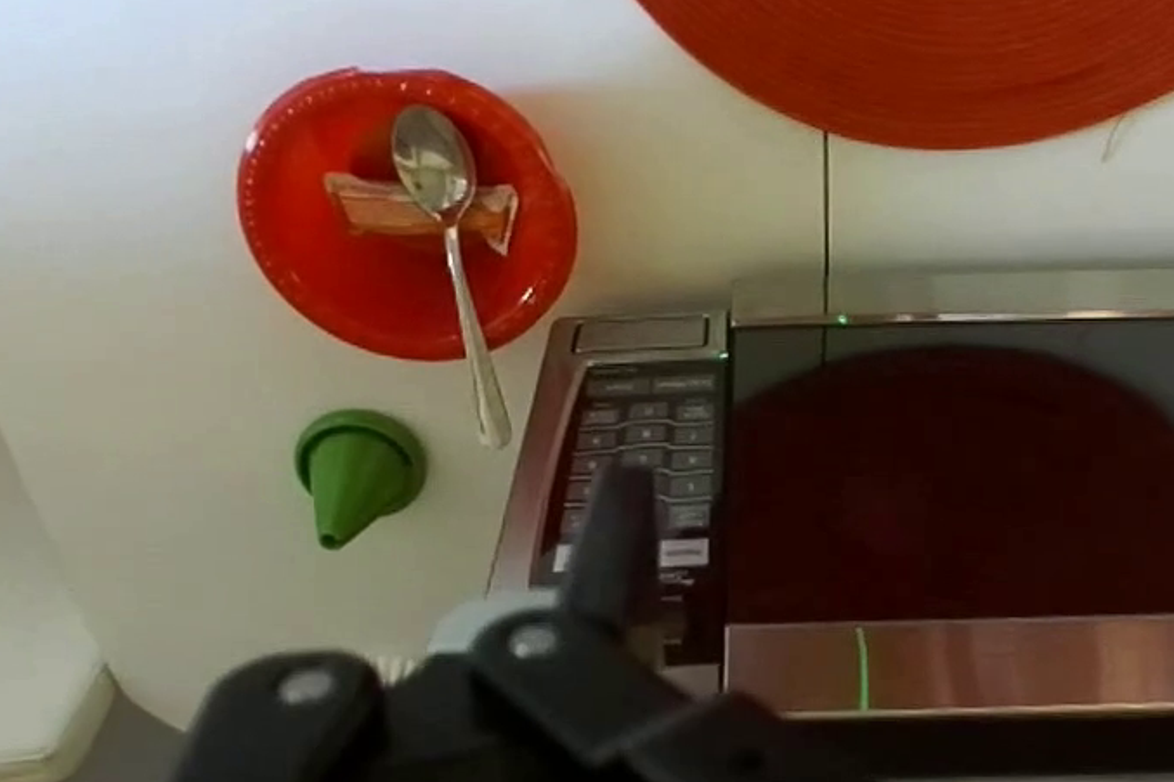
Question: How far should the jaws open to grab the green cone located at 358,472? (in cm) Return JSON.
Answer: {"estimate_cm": 6.6}

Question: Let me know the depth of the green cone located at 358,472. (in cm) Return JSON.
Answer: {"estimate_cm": 67.3}

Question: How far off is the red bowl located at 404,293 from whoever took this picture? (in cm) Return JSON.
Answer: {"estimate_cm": 61.8}

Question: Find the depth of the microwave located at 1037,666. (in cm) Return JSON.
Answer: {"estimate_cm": 40.1}

